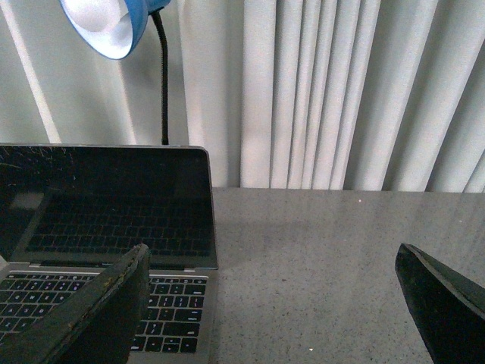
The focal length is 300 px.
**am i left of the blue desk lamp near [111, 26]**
no

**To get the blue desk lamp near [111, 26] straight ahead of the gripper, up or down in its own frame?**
up

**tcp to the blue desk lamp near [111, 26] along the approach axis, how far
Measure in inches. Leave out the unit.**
12.8

